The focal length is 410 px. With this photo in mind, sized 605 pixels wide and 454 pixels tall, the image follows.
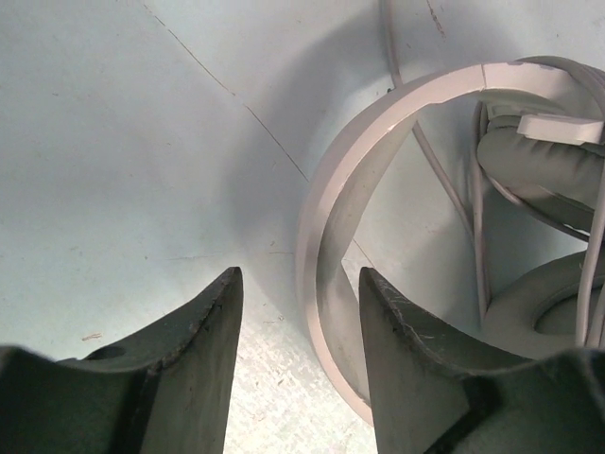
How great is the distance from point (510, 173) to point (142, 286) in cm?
17.3

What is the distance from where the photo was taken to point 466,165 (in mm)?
232

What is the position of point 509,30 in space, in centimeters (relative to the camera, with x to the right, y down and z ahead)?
(12.2, -11.5, 23.5)

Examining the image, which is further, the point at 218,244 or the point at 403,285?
the point at 403,285

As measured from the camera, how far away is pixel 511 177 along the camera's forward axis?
18.5cm

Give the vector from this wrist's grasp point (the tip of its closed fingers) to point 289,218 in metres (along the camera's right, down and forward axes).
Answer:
(-0.006, -0.022, 0.051)

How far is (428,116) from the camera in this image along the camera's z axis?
0.222 meters

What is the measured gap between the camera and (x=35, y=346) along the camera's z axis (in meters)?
0.169

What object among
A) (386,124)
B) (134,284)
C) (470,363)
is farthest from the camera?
(134,284)

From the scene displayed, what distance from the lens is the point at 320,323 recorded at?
0.165m

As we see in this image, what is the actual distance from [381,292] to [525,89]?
0.340ft

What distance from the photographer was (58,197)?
0.168 metres

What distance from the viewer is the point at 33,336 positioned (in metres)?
0.168

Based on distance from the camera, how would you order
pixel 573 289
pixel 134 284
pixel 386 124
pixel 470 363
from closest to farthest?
pixel 470 363, pixel 386 124, pixel 134 284, pixel 573 289

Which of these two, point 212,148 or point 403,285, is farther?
point 403,285

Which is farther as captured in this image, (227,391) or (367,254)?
(367,254)

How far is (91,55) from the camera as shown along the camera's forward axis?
16.8 cm

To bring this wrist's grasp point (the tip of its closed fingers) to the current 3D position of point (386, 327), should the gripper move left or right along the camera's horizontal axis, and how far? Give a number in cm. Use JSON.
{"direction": "right", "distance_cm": 2.1}

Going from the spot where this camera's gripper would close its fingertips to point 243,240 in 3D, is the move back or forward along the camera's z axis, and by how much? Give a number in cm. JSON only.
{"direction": "forward", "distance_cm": 4.4}

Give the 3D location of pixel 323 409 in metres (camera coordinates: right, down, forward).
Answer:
(0.011, 0.096, 0.212)

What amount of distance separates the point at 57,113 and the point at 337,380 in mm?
159

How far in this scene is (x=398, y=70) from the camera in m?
0.213

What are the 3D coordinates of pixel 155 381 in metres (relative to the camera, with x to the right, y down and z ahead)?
(-0.022, 0.023, 0.060)

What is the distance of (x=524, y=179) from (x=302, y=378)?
0.469ft

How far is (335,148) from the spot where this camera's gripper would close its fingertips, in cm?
5.3

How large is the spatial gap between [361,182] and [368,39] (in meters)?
0.091

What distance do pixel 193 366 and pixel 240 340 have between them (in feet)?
0.392
